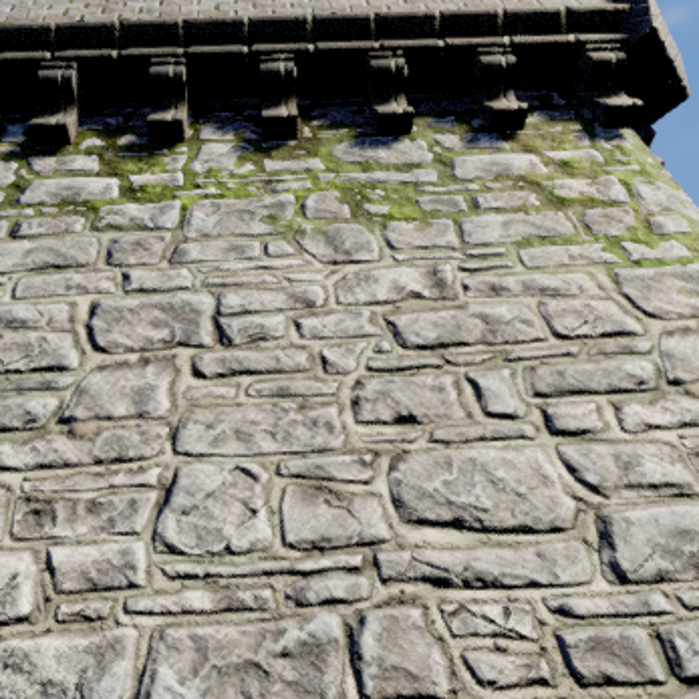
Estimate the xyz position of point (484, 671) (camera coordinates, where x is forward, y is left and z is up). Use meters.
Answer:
(2.59, -0.56, -1.35)

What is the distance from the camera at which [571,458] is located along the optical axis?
138 inches

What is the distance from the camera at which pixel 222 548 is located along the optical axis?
9.56 feet

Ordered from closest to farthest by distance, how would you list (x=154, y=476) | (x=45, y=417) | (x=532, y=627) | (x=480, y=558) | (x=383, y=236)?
(x=532, y=627), (x=480, y=558), (x=154, y=476), (x=45, y=417), (x=383, y=236)

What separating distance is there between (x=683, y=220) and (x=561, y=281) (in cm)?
135

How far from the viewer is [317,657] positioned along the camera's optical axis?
8.39 ft

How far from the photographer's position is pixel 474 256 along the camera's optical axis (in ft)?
15.9

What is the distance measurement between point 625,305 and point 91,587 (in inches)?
146

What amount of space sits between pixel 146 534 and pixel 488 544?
5.41 feet

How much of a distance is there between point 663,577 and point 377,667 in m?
1.41

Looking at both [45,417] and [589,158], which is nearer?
[45,417]

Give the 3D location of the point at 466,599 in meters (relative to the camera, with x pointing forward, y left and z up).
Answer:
(2.83, -0.52, -1.13)

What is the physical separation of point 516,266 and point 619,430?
1518 millimetres

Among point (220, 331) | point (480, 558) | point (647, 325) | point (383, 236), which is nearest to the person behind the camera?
point (480, 558)

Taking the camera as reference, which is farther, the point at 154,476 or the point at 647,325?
the point at 647,325

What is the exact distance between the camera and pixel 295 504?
3143mm

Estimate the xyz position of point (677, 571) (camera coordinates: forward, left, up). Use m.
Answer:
(3.04, -1.50, -1.04)

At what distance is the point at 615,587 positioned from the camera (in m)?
2.95

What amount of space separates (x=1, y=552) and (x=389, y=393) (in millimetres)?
2234

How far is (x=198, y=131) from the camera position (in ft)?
20.1

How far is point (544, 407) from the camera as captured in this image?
3.78 m

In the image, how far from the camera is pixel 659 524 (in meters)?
3.23

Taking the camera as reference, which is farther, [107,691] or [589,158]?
[589,158]
